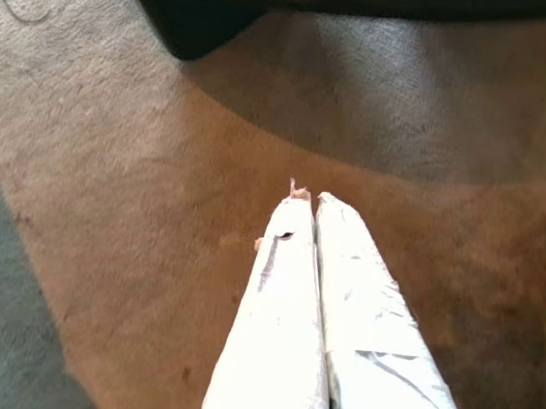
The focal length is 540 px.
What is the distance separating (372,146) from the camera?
0.73m

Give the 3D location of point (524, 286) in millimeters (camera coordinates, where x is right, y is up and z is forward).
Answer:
(314, -103, 668)

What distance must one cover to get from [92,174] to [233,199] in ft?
0.63

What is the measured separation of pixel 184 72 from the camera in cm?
76.8

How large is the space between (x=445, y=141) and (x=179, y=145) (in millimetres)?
358

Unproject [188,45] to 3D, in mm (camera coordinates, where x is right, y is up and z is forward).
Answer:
(-116, 217, 746)

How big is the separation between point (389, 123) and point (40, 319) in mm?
523

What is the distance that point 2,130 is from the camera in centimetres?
73.9

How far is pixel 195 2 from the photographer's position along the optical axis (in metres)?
0.70

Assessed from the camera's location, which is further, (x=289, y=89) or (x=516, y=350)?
(x=289, y=89)

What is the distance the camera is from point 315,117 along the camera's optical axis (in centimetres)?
74.4

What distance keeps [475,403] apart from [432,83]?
42.7 cm

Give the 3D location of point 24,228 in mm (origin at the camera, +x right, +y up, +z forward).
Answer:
(-325, -32, 692)

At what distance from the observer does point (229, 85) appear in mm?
761

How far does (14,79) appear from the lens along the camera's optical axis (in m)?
0.77

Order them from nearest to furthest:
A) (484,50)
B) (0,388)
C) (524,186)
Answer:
(0,388)
(524,186)
(484,50)

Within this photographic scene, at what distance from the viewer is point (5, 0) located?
31.93 inches

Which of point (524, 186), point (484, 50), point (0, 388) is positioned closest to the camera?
point (0, 388)

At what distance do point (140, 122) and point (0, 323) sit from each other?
317 mm

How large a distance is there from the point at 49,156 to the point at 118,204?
4.77 inches

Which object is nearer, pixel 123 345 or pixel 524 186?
pixel 123 345

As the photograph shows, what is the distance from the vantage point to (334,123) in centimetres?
74.1

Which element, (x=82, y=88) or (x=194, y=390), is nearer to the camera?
(x=194, y=390)
